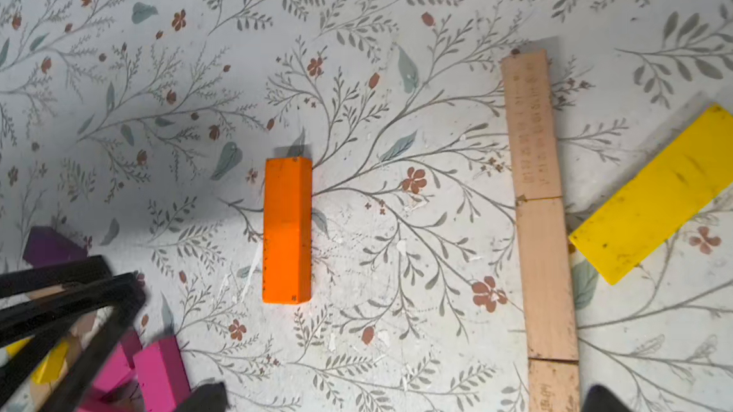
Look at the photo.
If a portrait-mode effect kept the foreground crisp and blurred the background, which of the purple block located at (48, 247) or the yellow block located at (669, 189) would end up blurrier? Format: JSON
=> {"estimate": "the purple block"}
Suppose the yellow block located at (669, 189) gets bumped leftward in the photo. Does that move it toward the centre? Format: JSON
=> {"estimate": "yes"}
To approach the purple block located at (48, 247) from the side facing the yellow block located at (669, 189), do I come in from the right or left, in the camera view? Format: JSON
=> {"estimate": "right"}
